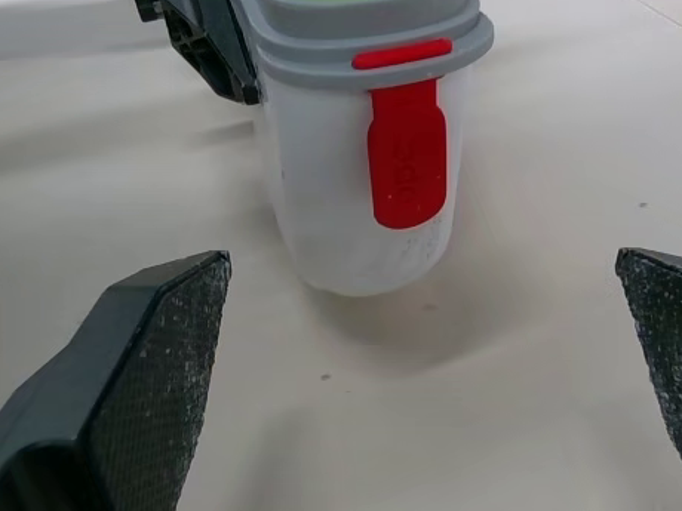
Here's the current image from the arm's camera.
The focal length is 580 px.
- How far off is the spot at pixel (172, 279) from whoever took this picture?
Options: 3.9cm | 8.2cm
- 8.2cm
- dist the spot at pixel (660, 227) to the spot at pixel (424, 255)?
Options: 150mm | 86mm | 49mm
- 86mm
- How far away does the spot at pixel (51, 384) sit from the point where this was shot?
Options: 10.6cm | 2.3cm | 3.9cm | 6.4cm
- 6.4cm
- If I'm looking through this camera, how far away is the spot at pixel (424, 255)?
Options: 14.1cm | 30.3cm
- 14.1cm
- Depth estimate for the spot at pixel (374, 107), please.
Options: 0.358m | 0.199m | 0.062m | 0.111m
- 0.111m
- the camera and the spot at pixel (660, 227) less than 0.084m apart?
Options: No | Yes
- No
